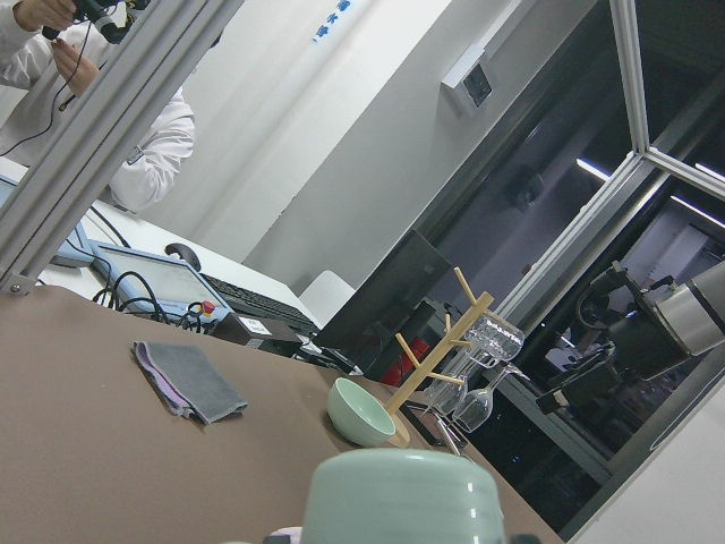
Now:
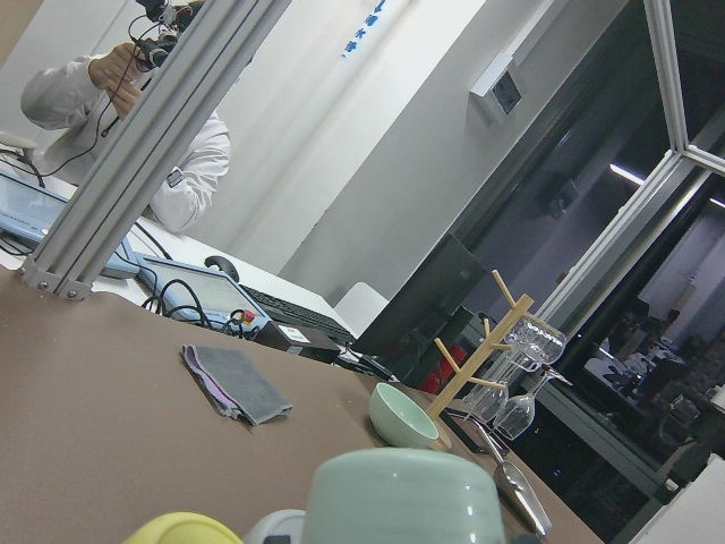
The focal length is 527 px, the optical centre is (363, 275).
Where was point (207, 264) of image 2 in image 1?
[168, 252]
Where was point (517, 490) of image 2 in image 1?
hidden
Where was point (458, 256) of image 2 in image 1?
[421, 252]
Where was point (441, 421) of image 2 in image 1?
[401, 414]
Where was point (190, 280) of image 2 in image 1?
[148, 269]
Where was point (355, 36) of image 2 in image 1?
[327, 21]
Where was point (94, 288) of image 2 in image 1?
[43, 280]
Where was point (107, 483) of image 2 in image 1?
[44, 491]
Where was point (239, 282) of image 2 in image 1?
[200, 271]
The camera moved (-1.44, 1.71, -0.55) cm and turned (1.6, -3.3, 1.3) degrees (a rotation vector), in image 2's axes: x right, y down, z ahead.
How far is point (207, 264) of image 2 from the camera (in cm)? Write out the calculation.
Match in image 1: (168, 252)
Lens distortion: small
Without the rotation = (168, 252) rotated by (-1.6, 3.3, -1.3) degrees = (202, 271)
Shift in y = 271 - 264 = 7 px, too small to triangulate
Depth by eye ≈ 138.6 cm
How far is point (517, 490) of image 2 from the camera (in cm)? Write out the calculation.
Match in image 1: hidden, so can't triangulate
Depth by eye ≈ 101.8 cm
